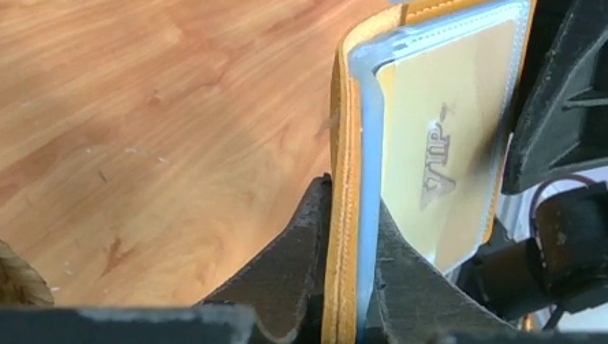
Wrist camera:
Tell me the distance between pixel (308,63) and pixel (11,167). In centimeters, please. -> Looks like 29 centimeters.
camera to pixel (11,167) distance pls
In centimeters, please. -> The camera is 31 centimeters from pixel (11,167).
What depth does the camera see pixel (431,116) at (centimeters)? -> Roughly 15 centimeters from the viewpoint.
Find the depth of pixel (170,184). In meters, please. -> Around 0.37 meters.
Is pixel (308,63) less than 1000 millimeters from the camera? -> yes
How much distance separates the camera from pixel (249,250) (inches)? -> Roughly 15 inches from the viewpoint.
